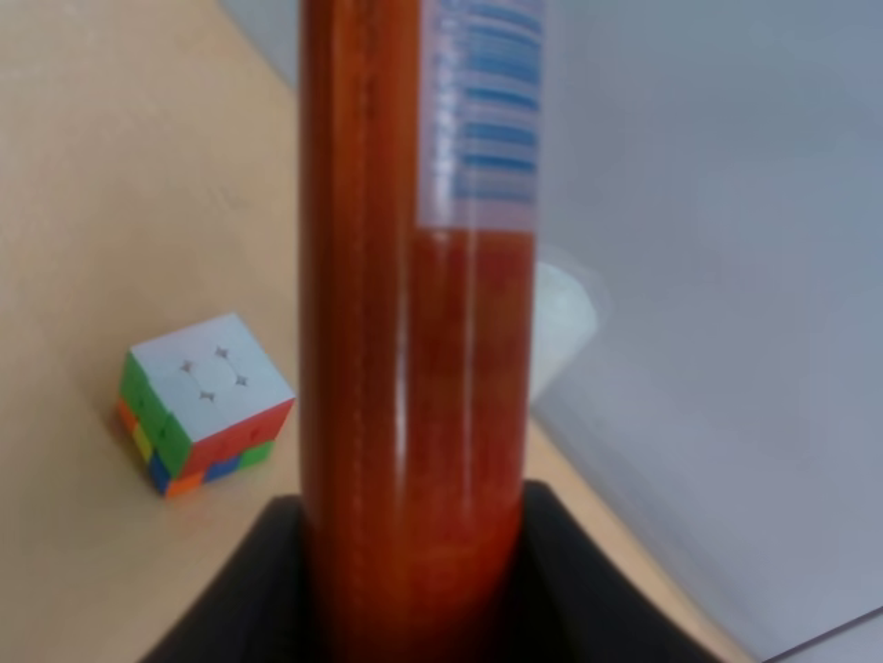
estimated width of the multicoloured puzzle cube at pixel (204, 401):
7.9 cm
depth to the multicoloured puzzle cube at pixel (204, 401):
37.8 cm
